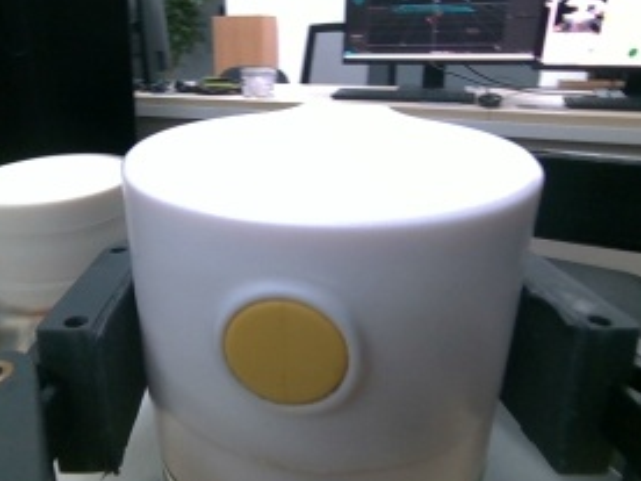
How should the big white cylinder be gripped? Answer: Gently, by its opposite sides.
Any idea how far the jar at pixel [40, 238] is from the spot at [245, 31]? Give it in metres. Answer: approximately 3.91 meters
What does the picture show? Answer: A white cylindrical object with a round yellow spot sits between two dark gripper jaws, with a desk and monitors in the background.
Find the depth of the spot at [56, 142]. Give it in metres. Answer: approximately 1.43 meters
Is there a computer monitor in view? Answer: Yes, in the background.
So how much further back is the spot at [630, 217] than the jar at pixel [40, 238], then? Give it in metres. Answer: approximately 0.69 meters
